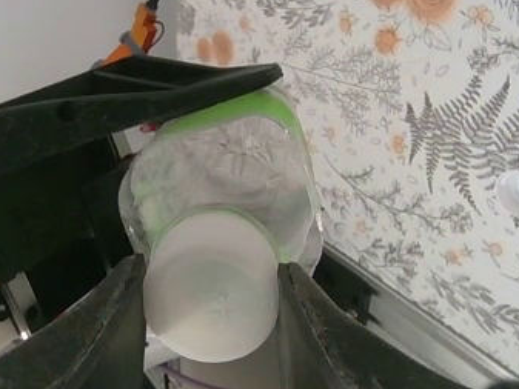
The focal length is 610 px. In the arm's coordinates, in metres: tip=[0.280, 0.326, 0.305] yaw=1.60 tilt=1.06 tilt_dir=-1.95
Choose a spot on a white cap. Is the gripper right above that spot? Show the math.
White cap: at (211, 285)
Going straight down, the gripper lands at: (213, 267)
Error right in the image: about 0.009 m
Error up in the image: about 0.004 m
Image right, in the arm's axes = (cos(yaw), sin(yaw)) = (cos(1.60), sin(1.60)) = (-0.029, 1.000)
Image up, in the arm's axes = (-sin(yaw), cos(yaw)) = (-1.000, -0.029)
Move = error right * image right + error up * image up = 0.009 * (-0.029, 1.000) + 0.004 * (-1.000, -0.029) = (-0.004, 0.009) m
Goal = tip + move = (0.280, 0.326) + (-0.004, 0.009) = (0.276, 0.335) m
Distance to move = sqrt((-0.004)^2 + 0.009^2) = 0.010 m
Lined up (within 0.02 m)? 0.010 < 0.02, so yes
